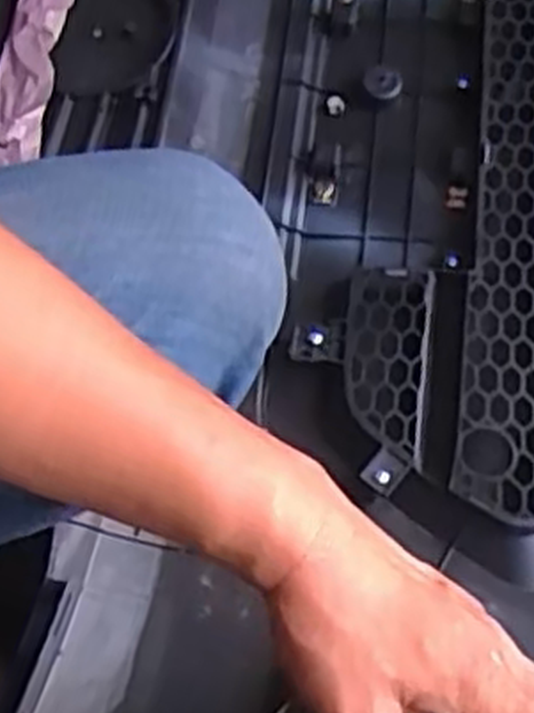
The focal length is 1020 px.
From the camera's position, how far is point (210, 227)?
48.7cm

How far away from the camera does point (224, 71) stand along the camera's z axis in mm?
909

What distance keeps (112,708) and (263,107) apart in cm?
54.0

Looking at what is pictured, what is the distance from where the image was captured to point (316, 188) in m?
0.874

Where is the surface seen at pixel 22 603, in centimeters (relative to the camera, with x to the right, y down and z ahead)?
(-16.7, 16.9, 69.1)

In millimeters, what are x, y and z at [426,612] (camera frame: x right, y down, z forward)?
(64, 104, 416)

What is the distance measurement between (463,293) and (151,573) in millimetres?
318

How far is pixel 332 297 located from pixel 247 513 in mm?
419

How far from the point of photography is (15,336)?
395 mm

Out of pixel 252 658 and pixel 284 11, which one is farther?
pixel 284 11

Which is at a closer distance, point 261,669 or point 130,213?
point 130,213

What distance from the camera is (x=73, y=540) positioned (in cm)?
66.5

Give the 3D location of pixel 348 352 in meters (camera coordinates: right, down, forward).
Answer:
(0.061, -0.003, 0.770)

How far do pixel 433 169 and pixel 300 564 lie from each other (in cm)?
54.5

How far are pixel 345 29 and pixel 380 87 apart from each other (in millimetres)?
84

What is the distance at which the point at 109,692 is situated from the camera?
0.629 meters

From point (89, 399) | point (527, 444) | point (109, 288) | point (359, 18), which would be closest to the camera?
point (89, 399)

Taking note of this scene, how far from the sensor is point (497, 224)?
31.91 inches

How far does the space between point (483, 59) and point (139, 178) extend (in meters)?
0.508

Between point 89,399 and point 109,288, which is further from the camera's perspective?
point 109,288

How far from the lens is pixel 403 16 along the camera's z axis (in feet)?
3.191

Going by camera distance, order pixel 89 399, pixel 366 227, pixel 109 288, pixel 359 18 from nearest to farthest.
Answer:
pixel 89 399 → pixel 109 288 → pixel 366 227 → pixel 359 18

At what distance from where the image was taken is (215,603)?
2.243 ft
